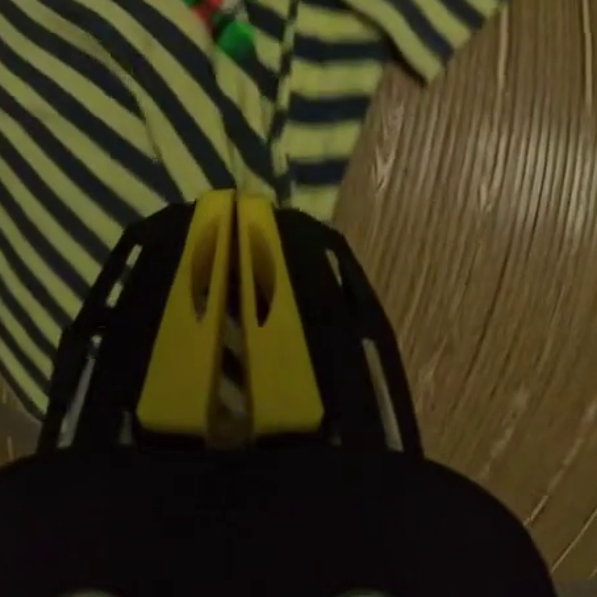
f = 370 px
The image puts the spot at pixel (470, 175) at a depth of 0.239 m.
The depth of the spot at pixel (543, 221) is 0.237 m.
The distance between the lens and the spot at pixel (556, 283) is 0.242 m.
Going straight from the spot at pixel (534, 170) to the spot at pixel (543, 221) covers 0.037 m.
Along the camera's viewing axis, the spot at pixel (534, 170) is 0.232 m out.
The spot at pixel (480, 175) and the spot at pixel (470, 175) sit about 0.008 m from each other.
